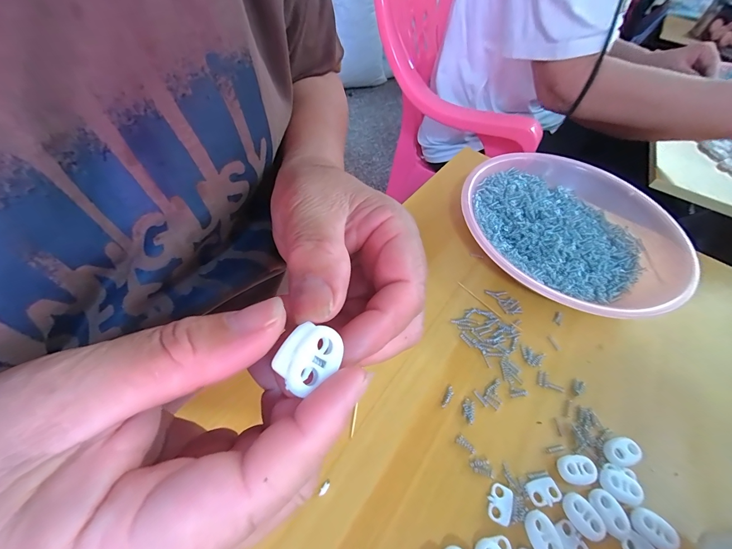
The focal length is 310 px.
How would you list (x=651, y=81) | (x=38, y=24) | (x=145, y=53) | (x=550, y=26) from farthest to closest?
(x=550, y=26) > (x=651, y=81) > (x=145, y=53) > (x=38, y=24)

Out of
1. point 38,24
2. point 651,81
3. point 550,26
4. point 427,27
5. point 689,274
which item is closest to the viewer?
point 38,24

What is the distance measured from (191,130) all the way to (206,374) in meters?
0.113

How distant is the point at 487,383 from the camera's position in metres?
0.214

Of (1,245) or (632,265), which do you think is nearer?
(1,245)

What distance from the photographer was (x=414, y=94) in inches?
23.39

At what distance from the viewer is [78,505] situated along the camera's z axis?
68 millimetres

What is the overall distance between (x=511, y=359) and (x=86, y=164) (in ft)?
0.865

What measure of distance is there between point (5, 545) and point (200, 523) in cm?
3.8

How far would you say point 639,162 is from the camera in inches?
17.02

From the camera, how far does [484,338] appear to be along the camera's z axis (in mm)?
232

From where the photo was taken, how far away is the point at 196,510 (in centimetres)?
6.8

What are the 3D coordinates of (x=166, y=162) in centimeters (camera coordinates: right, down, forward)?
(-8.9, -5.0, 14.0)

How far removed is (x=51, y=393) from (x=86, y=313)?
0.088m

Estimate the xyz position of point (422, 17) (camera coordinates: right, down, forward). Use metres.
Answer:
(0.133, -0.612, 0.743)

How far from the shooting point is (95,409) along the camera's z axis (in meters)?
0.077

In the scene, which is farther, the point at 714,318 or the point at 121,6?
the point at 714,318

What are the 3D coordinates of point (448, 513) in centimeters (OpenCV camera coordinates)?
(4.5, 13.0, 17.0)

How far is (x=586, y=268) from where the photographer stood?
25.9 centimetres

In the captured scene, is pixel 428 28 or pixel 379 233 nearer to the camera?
pixel 379 233

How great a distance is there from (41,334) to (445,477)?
208mm

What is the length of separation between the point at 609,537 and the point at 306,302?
21.3cm

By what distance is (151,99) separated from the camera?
0.436 ft
